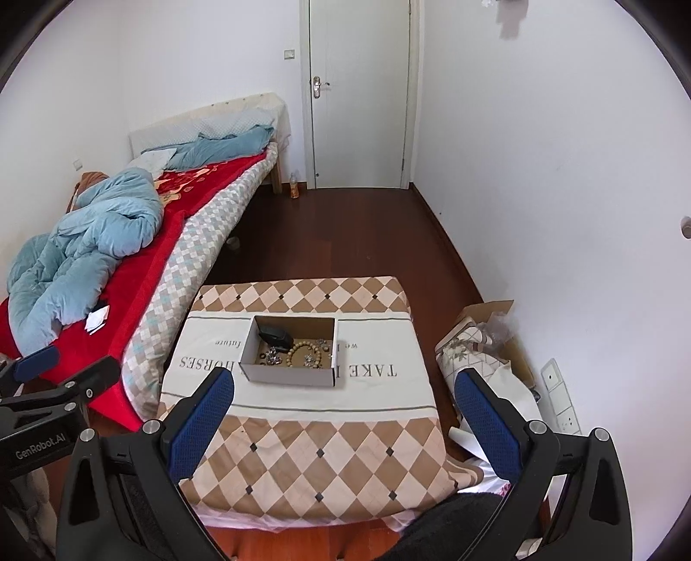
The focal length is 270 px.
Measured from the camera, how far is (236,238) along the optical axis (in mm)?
1639

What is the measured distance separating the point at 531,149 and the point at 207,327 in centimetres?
118.1

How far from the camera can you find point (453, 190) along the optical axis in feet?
4.664

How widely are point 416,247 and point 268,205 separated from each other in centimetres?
125.7

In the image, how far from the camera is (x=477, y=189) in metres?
1.137

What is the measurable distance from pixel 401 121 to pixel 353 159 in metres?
0.541

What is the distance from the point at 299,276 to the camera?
4.704ft

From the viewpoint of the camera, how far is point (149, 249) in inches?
30.46

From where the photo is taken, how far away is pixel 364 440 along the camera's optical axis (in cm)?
42.0

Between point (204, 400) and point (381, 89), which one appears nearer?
point (204, 400)

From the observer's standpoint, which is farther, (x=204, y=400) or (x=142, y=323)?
(x=142, y=323)

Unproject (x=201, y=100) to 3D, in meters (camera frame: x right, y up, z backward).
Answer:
(-1.215, 1.657, -1.591)

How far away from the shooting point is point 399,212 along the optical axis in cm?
197.5

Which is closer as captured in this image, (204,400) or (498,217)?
(204,400)

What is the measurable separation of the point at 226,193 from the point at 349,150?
1321mm

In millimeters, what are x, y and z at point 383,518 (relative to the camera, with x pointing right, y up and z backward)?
(68, -382, -328)

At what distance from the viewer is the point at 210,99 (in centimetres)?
159.9
